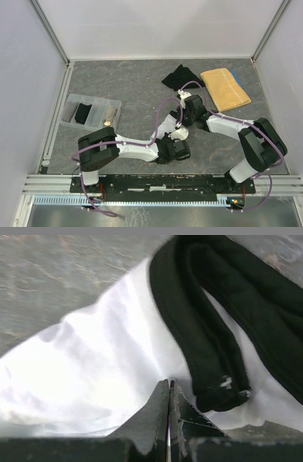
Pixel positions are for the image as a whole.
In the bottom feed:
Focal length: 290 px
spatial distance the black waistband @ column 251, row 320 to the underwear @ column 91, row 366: 8.8 cm
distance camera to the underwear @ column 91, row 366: 16.0 cm
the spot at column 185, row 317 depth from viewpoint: 14.0 cm
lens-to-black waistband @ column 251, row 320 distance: 13.9 cm
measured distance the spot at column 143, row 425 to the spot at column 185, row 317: 6.8 cm
